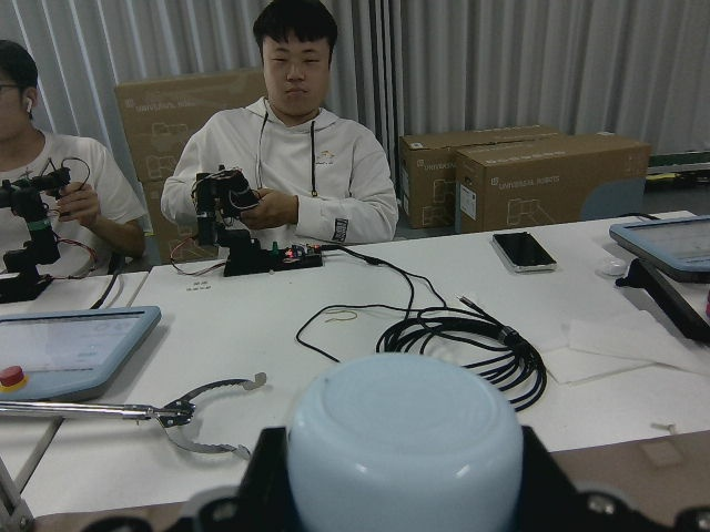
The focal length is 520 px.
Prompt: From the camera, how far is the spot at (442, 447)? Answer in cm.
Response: It's 11.4 centimeters away.

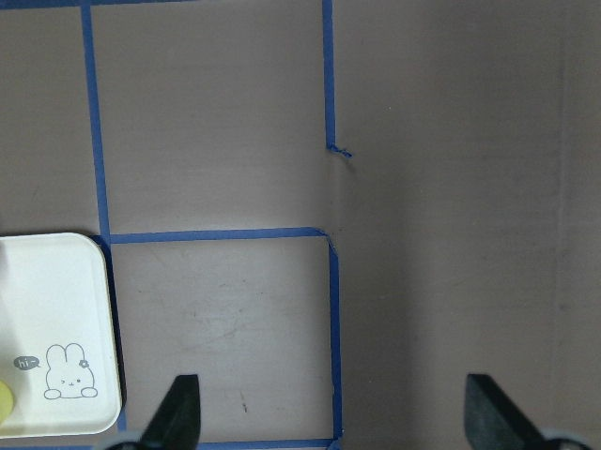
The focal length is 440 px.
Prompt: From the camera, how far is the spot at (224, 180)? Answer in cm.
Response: It's 45.2 centimeters away.

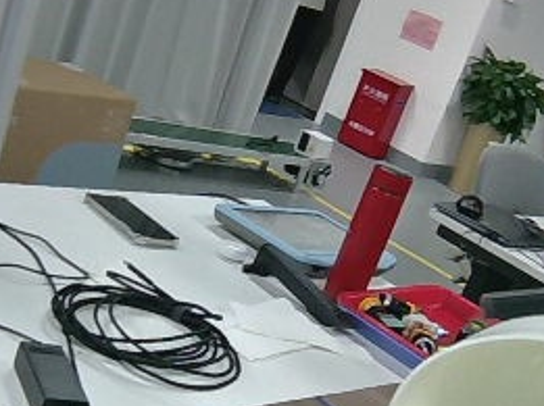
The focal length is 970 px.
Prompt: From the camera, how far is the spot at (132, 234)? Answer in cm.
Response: It's 141.6 centimeters away.

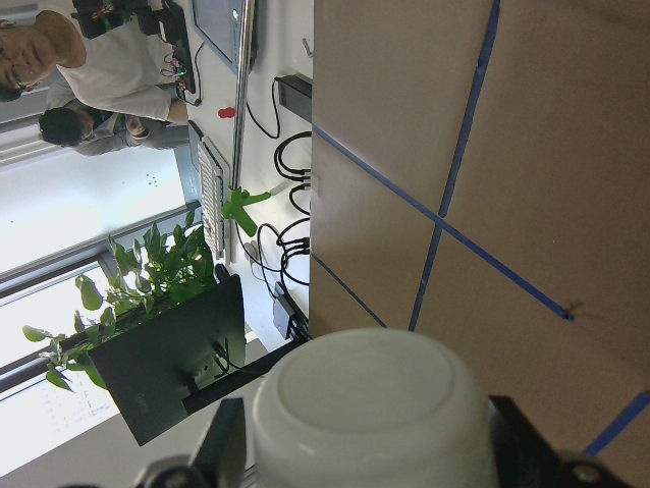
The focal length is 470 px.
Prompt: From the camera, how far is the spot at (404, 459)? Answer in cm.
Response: It's 11.3 centimeters away.

